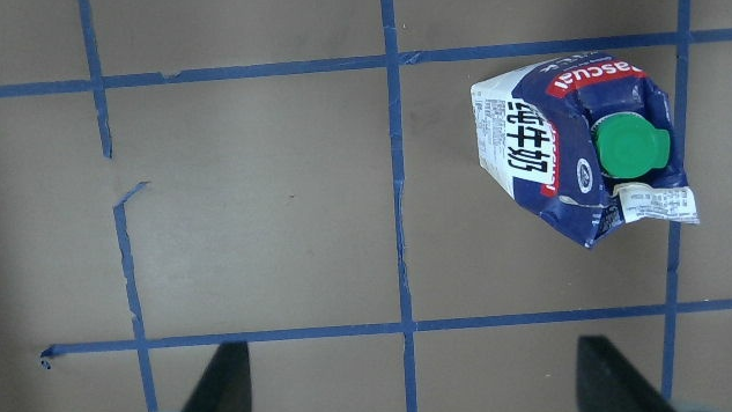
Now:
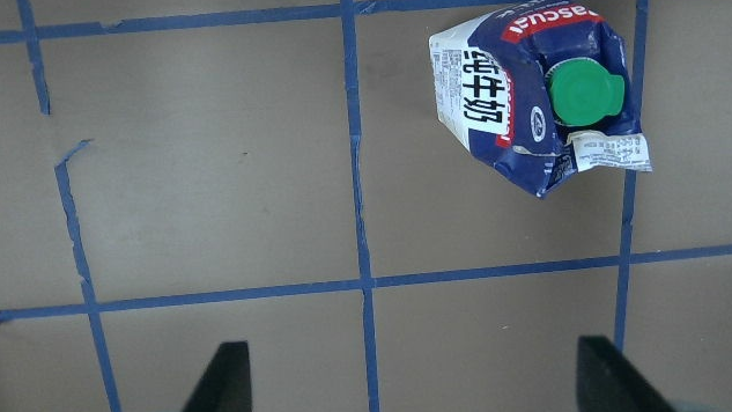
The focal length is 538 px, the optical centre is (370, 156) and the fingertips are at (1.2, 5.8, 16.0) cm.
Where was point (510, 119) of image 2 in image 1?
[555, 169]
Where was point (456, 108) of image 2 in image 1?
[499, 156]
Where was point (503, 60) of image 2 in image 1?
[548, 113]
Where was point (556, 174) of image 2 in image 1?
[603, 225]
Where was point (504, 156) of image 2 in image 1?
[550, 206]
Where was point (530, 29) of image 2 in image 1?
[574, 84]
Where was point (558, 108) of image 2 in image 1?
[604, 161]
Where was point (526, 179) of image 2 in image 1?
[573, 229]
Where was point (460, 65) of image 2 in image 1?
[504, 115]
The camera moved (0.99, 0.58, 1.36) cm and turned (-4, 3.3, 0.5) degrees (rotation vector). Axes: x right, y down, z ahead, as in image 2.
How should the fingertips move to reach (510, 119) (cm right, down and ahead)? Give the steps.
In image 1: (555, 169)
Lens distortion: small
Without the rotation = (555, 169) rotated by (4, -3.3, -0.5) degrees = (521, 130)
Disparity in x = 521 - 510 = 11 px
Pixels from centre = 521 - 370 = 151 px
Depth = (focal length * move right - pixels from centre * move ahead) / disparity = (538 * 0.99 - 151 * 1.36) / 11 = (532.62 - 205.36) / 11 = 327.26 / 11 = 29.8 cm
Right of the camera = (x - centre x) * depth / focal length = (510 - 370) * 29.8 / 538 = 7.8 cm
Down from the camera = (y - centre y) * depth / focal length = (119 - 156) * 29.8 / 538 = -2.0 cm
Offset = (right, down, depth) - fingertips = (7.8, -2.0, 29.8) - (1.2, 5.8, 16.0) = (6.6, -7.8, 13.8) cm
If I closed now, would that point be between the fingertips? no
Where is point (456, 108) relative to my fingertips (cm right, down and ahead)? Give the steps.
In image 1: (499, 156)
Lens distortion: small
Without the rotation = (499, 156) rotated by (4, -3.3, -0.5) degrees = (467, 118)
Disparity in x = 467 - 456 = 11 px
Pixels from centre = 467 - 370 = 97 px
Depth = (focal length * move right - pixels from centre * move ahead) / disparity = (538 * 0.99 - 97 * 1.36) / 11 = (532.62 - 131.92) / 11 = 400.7 / 11 = 36.4 cm
Right of the camera = (x - centre x) * depth / focal length = (456 - 370) * 36.4 / 538 = 5.8 cm
Down from the camera = (y - centre y) * depth / focal length = (108 - 156) * 36.4 / 538 = -3.2 cm
Offset = (right, down, depth) - fingertips = (5.8, -3.2, 36.4) - (1.2, 5.8, 16.0) = (4.6, -9.0, 20.4) cm
If I closed now, would that point be between the fingertips? no
